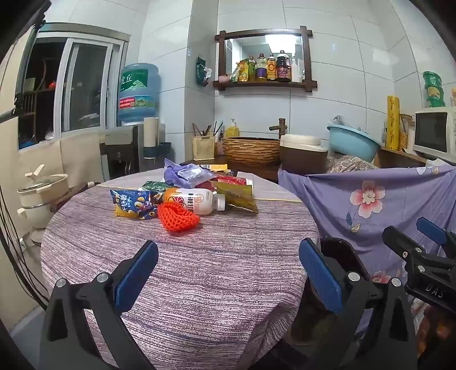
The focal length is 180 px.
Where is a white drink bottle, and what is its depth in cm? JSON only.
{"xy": [197, 201], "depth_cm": 38.1}
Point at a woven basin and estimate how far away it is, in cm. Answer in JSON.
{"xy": [251, 149], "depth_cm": 87.2}
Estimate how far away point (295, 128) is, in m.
1.130
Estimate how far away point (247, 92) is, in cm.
116.8
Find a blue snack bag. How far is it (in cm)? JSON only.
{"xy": [133, 203], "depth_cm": 35.1}
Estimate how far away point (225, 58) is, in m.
1.109
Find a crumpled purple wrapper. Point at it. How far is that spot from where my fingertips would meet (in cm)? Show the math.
Where the fingertips would meet: pixel (228, 236), depth ≈ 13.1 cm
Crumpled purple wrapper: pixel (185, 173), depth ≈ 39.3 cm
Forward = object depth - fingertip depth = 39.3 - 13.1 = 26.2 cm
Right of the fingertips ≈ -9.9 cm
Down from the fingertips ≈ -7.4 cm
Distance = sqrt(forward^2 + right^2 + down^2) = sqrt(26.2^2 + (-9.9)^2 + (-7.4)^2) = 29.0 cm
